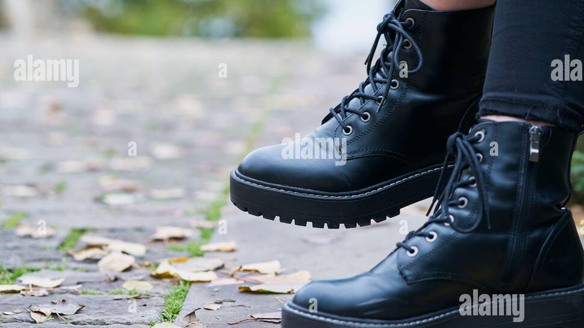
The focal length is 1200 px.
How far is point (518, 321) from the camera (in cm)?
110.2
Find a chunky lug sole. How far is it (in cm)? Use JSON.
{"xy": [441, 327], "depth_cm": 108.5}
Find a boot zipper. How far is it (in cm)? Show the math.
Position in the image: (522, 207)
Edges: (507, 283), (537, 126)
Span in pixels = √((537 - 507)² + (283 - 126)²) = 160 px
True span ≈ 14.5 cm
Depth = focal length × true span / span in pixels = 1200 × 14.5 / 160 = 108.8 cm
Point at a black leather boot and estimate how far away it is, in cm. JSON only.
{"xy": [467, 260], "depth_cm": 108.8}
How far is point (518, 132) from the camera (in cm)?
108.2
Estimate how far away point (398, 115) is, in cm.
126.1
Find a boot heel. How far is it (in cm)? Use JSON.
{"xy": [549, 320], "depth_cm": 110.9}
